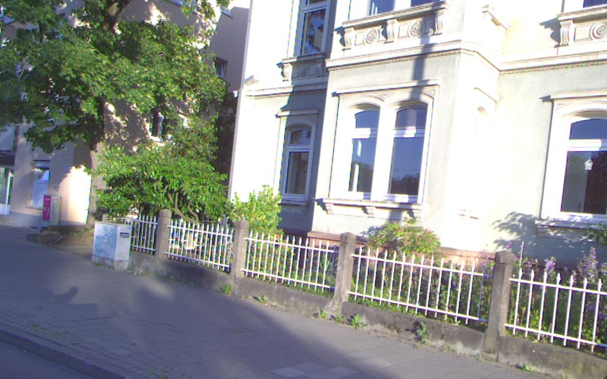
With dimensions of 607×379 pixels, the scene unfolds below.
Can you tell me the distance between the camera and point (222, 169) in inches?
841

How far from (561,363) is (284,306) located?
4.67 meters

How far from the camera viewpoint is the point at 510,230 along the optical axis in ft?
32.9

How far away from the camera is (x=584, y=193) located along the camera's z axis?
1041 cm

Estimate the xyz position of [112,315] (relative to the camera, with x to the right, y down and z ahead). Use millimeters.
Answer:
(-2589, 1679, 7540)

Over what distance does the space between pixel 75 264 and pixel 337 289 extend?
7768mm

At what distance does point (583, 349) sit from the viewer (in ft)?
19.2

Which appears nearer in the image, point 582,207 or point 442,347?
point 442,347

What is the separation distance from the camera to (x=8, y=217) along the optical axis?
24681 mm

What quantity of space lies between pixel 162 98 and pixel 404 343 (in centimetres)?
1292

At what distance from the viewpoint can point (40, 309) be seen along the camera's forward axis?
7.50 m

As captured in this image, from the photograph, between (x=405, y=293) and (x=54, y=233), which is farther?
(x=54, y=233)

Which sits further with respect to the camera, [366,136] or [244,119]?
[244,119]

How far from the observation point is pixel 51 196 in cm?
2072

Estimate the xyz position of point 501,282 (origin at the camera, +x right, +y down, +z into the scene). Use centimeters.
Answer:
(245, 110, 621)

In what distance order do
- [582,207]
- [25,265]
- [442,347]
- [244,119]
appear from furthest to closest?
1. [244,119]
2. [25,265]
3. [582,207]
4. [442,347]

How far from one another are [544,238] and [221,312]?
604 centimetres

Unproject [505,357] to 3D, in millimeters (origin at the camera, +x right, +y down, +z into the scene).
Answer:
(2467, 1965, 6007)

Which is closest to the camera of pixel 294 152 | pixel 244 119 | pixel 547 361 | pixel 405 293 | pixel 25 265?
pixel 547 361

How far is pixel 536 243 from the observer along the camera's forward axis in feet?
31.4

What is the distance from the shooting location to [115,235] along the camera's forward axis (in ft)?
41.2

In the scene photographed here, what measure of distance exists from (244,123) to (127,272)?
574cm

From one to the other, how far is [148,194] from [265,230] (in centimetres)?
279
